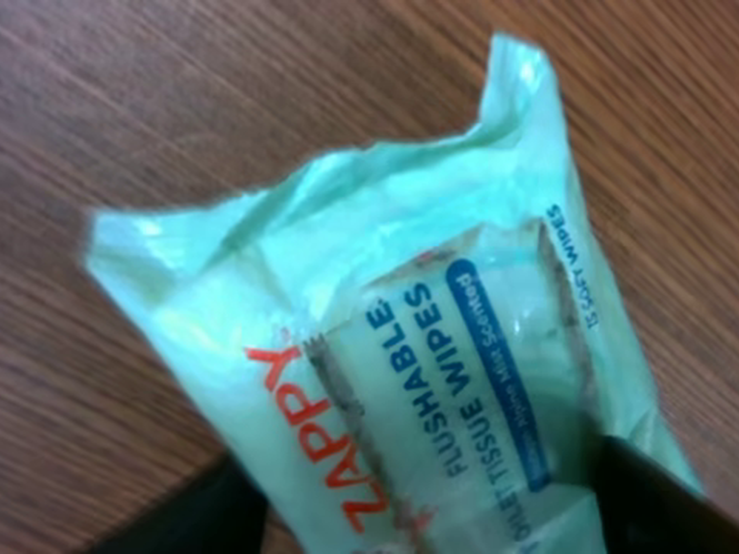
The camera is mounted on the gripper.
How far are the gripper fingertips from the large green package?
36 mm

